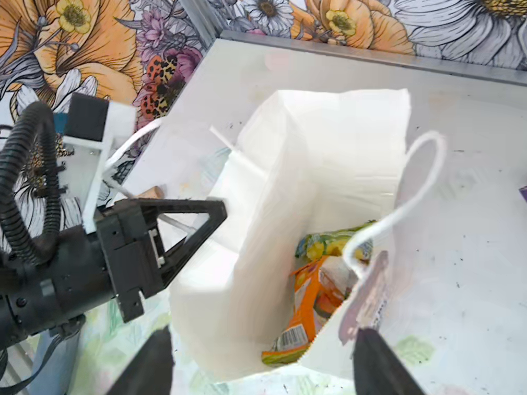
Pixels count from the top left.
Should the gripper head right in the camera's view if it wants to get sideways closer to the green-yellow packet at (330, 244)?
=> Yes
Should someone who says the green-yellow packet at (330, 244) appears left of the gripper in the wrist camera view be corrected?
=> Yes
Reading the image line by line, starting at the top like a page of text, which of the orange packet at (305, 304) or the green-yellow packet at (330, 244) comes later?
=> The orange packet
